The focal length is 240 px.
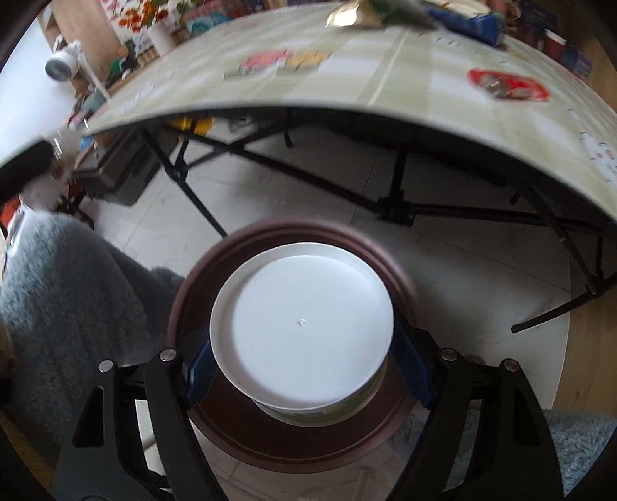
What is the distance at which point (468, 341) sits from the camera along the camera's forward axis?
43.8 centimetres

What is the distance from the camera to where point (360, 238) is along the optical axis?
229 millimetres

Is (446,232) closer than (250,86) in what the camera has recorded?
No

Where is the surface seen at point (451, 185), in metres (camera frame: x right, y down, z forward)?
(0.439, -0.190, 0.621)

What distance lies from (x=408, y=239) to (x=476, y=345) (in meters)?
0.33

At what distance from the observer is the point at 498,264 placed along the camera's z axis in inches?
19.42

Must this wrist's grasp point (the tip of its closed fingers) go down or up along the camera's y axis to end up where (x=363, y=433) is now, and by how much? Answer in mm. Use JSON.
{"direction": "down", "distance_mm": 131}

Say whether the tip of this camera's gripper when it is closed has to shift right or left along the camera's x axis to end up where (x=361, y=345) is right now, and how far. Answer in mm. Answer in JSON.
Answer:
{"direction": "right", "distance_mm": 17}

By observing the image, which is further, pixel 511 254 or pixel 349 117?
pixel 511 254

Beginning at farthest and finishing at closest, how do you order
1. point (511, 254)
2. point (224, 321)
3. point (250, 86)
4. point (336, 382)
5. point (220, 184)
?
1. point (220, 184)
2. point (511, 254)
3. point (250, 86)
4. point (224, 321)
5. point (336, 382)

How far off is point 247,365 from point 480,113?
5.79 inches

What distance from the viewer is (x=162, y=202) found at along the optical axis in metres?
0.82

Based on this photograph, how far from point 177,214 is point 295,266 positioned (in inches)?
32.63

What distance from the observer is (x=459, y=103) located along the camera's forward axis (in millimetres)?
80

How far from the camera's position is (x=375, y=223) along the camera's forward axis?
2.016ft

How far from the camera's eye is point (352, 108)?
8.5 centimetres

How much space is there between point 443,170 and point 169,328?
80.3 centimetres

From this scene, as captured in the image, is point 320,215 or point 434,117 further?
point 320,215

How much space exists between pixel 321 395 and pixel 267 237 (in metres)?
0.20

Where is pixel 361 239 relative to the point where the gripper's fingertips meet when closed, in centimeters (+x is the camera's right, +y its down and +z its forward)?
(5.0, -4.3, 9.9)

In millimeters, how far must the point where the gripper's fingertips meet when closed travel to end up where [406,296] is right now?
112

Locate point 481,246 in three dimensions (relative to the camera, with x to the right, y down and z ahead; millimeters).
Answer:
(472, -3, 526)

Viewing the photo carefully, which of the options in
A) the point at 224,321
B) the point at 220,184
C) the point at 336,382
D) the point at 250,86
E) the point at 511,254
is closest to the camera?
the point at 336,382

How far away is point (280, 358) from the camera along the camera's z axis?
3.10 inches

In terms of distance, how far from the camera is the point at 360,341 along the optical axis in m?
0.08

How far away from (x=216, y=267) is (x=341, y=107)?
0.718 feet

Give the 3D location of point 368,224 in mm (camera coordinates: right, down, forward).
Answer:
(158, -60, 615)
